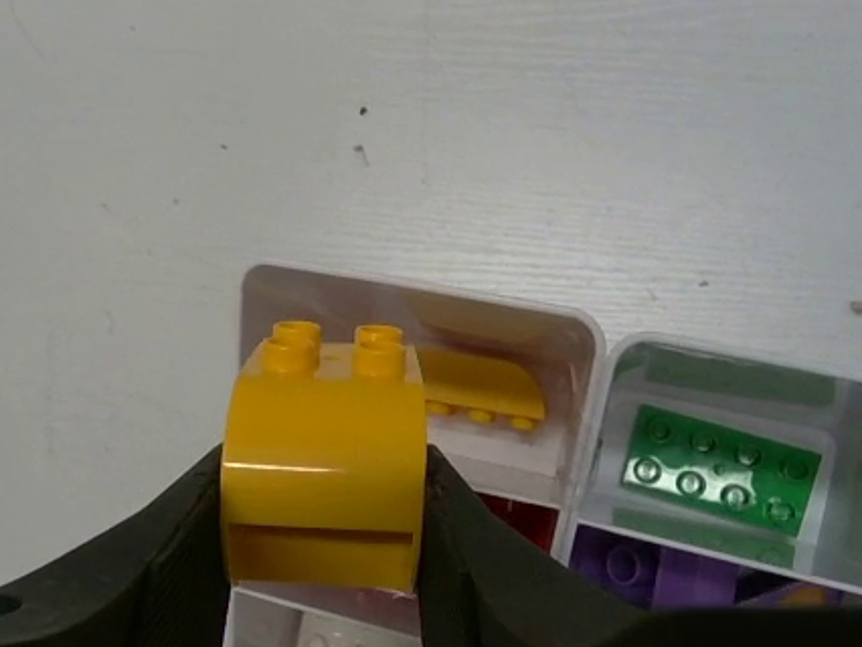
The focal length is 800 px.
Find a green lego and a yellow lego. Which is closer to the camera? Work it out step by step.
Green lego: pixel (727, 472), depth ~ 29.0 cm
Yellow lego: pixel (326, 427), depth ~ 13.0 cm
Depths: 13.0 < 29.0
Closer to the camera: yellow lego
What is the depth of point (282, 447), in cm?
12.7
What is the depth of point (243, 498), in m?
0.127
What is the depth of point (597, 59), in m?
0.324
